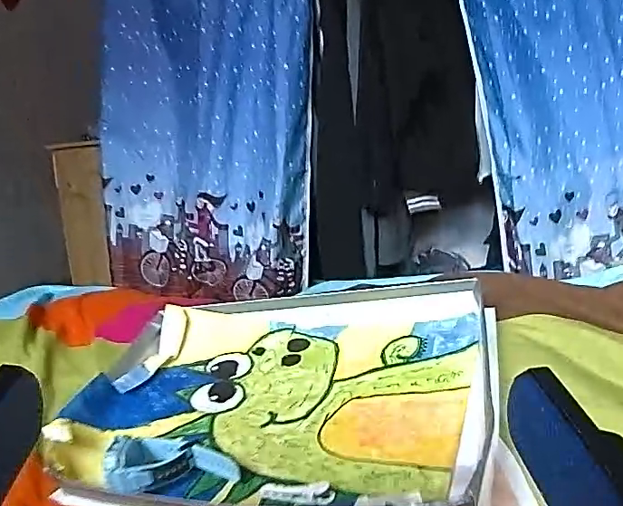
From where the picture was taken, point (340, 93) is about one thousand one hundred eighty-nine millimetres away.
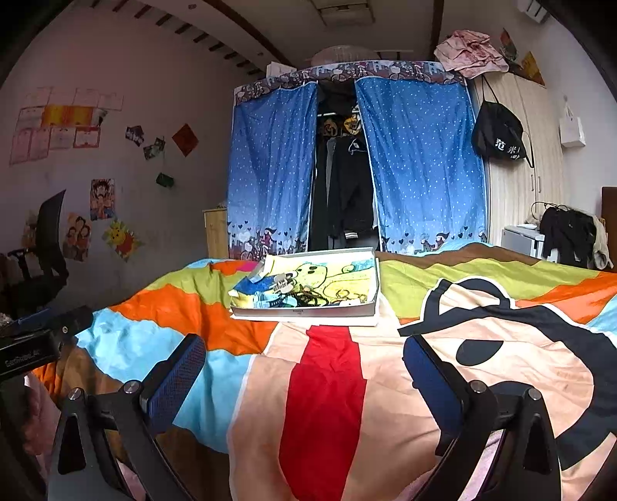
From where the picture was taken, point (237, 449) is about two hundred fourteen millimetres away.
